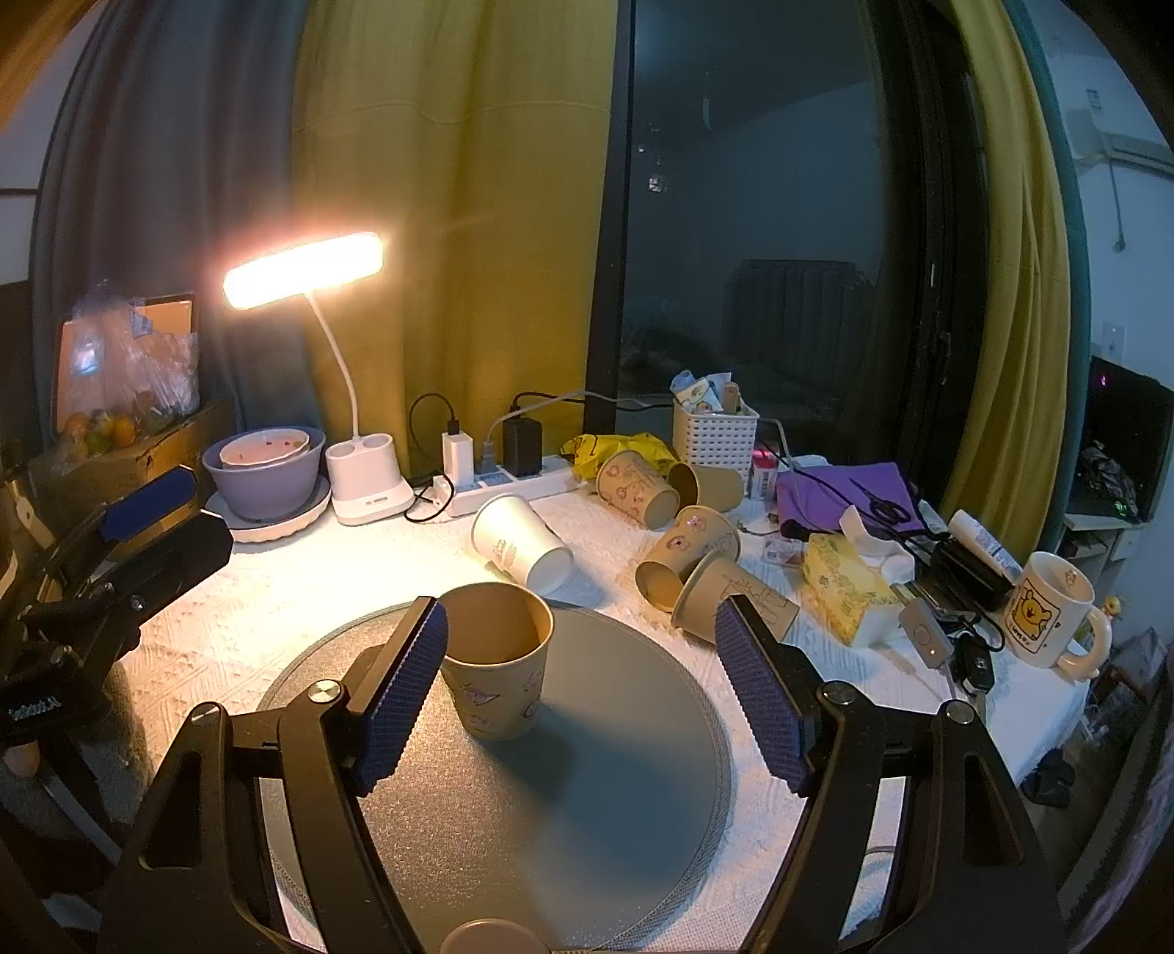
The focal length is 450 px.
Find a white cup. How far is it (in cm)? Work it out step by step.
Pixel: (507, 534)
Endpoints: (482, 505), (556, 588)
Size in the image = sqrt((556 - 482)^2 + (588 - 505)^2) = 111 px
Real size: about 10.1 cm
Depth = focal length * real size / size in the image = 450 * 10.1 / 111 = 40.9 cm
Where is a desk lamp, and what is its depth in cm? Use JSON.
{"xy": [368, 488], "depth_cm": 51.9}
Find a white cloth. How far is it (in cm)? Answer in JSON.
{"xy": [221, 641], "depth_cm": 27.6}
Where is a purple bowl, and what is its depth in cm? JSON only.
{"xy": [266, 492], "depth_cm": 41.1}
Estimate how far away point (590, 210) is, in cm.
46.4
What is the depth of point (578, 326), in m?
0.543
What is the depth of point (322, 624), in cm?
32.3
